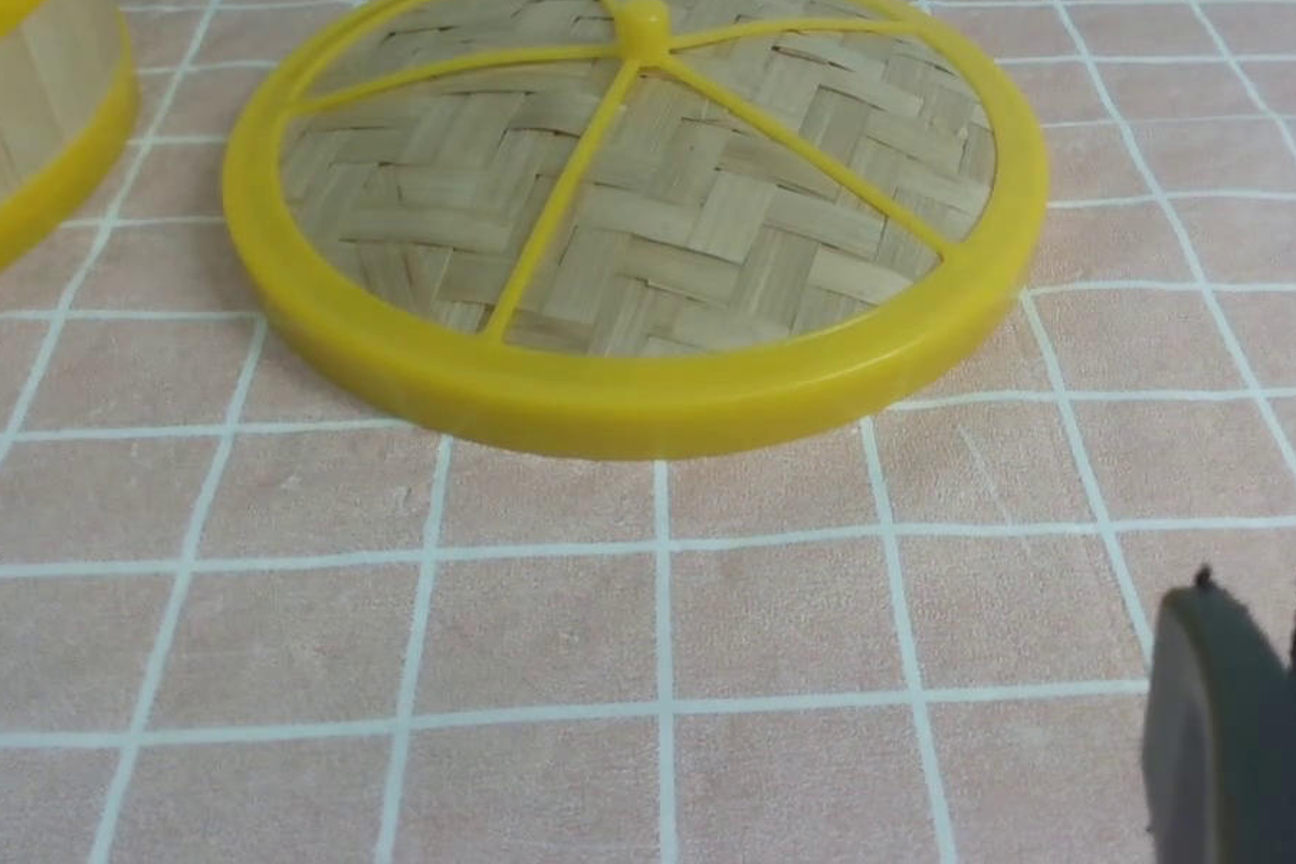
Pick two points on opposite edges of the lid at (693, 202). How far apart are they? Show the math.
Real size ≈ 20.9 cm
Opposite edges: (226, 202), (1042, 202)
Apparent size = 1042 − 226 = 816 px
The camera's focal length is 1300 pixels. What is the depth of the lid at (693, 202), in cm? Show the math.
Distance = focal length × real size ÷ apparent size = 1300 × 20.9 ÷ 816 = 33.3 cm
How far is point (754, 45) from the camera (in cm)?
36.4
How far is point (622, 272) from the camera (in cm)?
30.5
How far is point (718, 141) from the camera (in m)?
0.331
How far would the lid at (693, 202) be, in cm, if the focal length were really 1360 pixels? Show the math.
Distance = focal length × real size ÷ apparent size = 1360 × 20.9 ÷ 816 = 34.8 cm
